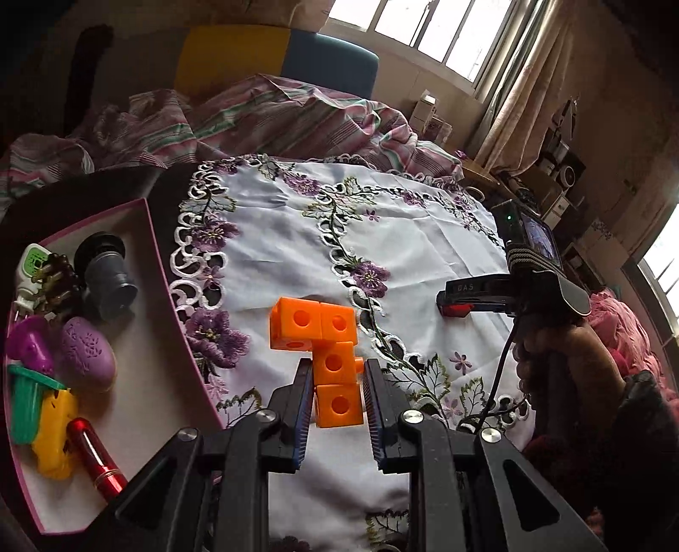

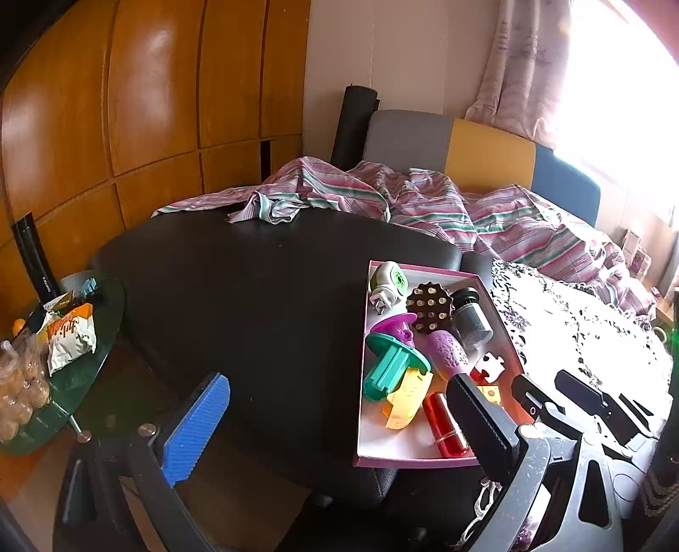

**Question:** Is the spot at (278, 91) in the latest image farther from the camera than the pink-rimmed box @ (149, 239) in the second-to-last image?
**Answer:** yes

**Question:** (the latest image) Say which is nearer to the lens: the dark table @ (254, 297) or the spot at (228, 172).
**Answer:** the dark table @ (254, 297)

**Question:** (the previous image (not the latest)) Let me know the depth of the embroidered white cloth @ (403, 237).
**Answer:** 40.1 centimeters

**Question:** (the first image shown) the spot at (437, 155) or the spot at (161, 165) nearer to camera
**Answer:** the spot at (161, 165)

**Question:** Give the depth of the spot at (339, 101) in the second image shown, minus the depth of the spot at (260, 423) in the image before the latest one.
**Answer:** 111.4 centimeters

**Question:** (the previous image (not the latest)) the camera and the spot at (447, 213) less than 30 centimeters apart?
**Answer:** no

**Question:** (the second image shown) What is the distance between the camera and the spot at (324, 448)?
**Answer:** 21.2 centimeters

